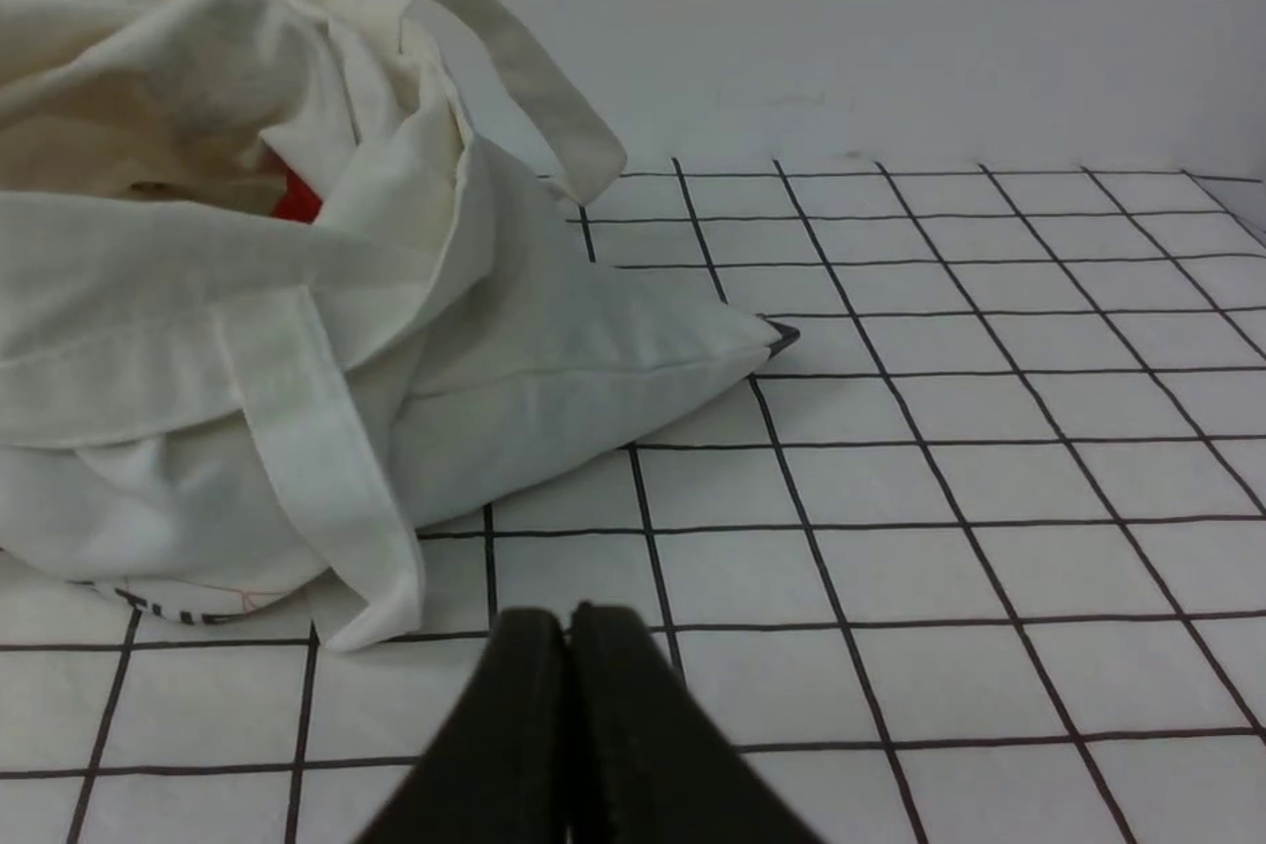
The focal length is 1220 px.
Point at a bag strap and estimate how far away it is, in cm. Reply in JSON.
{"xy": [326, 469], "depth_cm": 29.1}
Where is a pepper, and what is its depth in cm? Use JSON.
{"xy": [296, 199], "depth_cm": 38.6}
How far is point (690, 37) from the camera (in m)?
0.518
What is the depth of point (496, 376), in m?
0.341
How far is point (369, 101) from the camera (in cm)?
34.7
